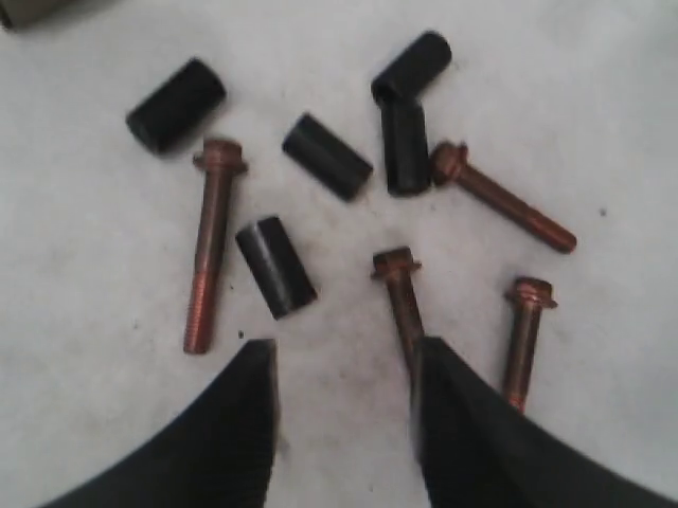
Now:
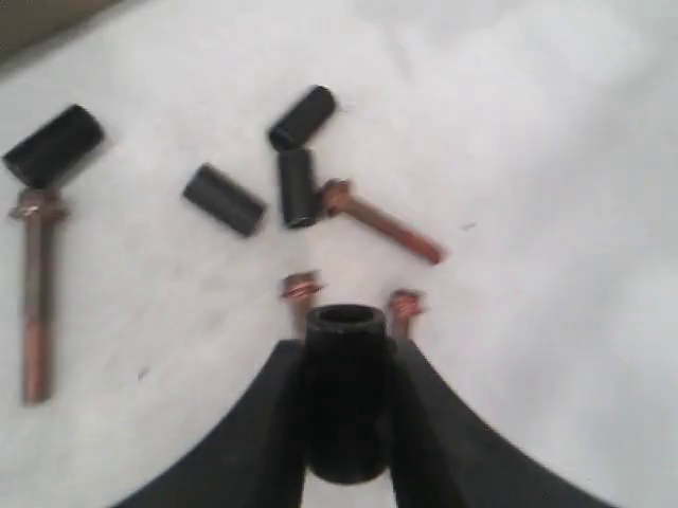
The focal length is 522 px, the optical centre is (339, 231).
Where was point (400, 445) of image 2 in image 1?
on the gripper
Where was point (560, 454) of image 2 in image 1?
out of view
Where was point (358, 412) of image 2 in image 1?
moved
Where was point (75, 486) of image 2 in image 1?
hidden
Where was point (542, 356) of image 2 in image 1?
out of view
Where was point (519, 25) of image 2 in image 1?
out of view
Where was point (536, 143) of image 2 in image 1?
out of view
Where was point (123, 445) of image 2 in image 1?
hidden
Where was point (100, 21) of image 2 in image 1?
out of view
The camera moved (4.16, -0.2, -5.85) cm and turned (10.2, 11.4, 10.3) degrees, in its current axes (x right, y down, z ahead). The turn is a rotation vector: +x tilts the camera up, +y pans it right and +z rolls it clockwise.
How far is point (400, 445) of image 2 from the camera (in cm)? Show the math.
In image 1: it moves with the camera, so can't triangulate
Depth by eye ≈ 9.5 cm
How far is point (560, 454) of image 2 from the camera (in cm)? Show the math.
In image 1: out of view, so can't triangulate
Depth by eye ≈ 32.3 cm
